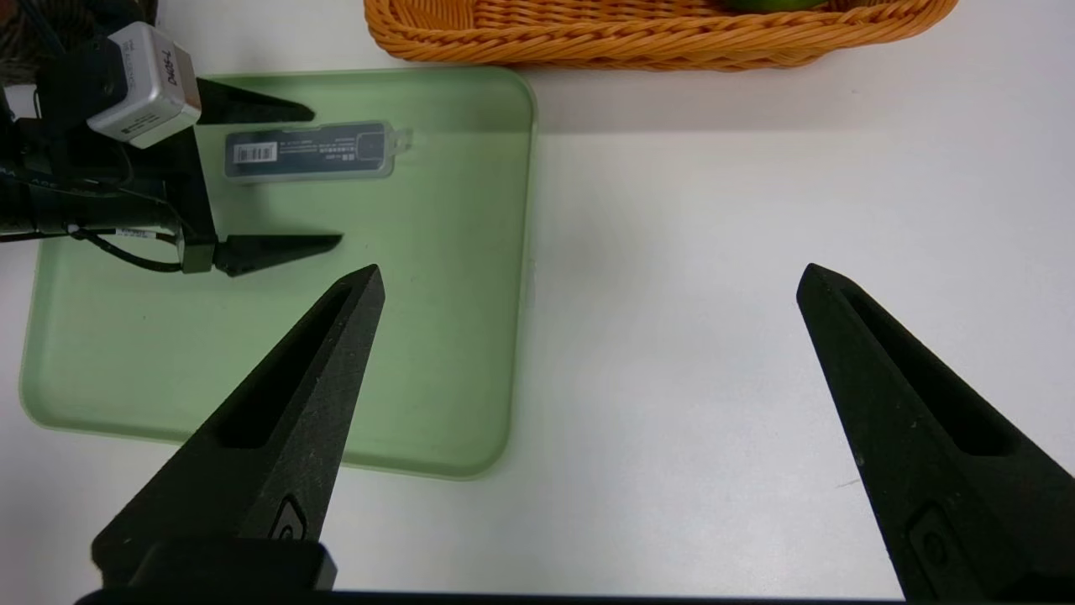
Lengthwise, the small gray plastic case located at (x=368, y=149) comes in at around 13.1 centimetres.
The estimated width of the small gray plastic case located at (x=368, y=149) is 3.6 centimetres.
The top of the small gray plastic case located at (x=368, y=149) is 1.9 centimetres above the table.
